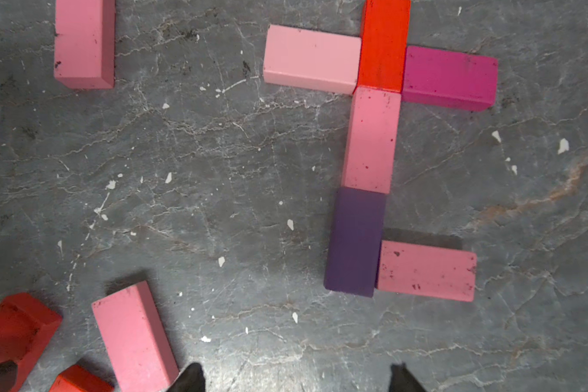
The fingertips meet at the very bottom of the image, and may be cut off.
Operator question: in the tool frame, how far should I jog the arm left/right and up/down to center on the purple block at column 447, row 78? 3.6in to the right; 3.0in up
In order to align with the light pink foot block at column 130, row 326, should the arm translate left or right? left
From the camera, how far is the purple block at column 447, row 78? approximately 7.3in
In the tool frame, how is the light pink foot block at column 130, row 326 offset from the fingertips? 4.0in to the left; 1.8in down; 2.5in forward
